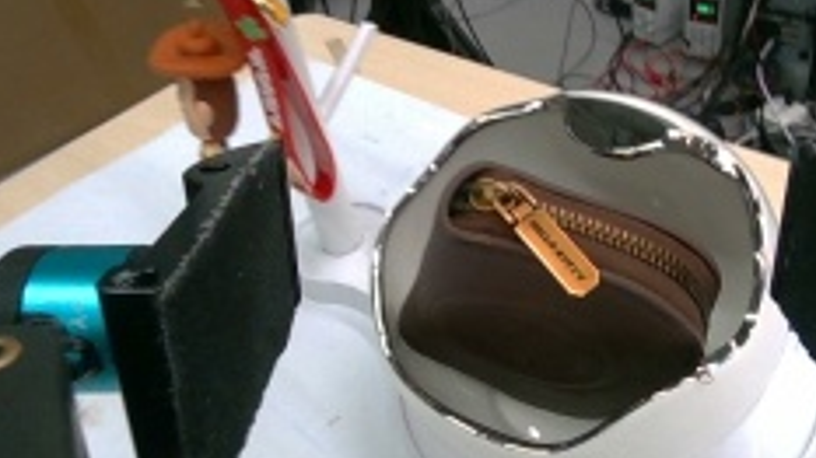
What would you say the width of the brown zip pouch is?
~0.078 m.
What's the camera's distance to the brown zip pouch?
~0.195 m.
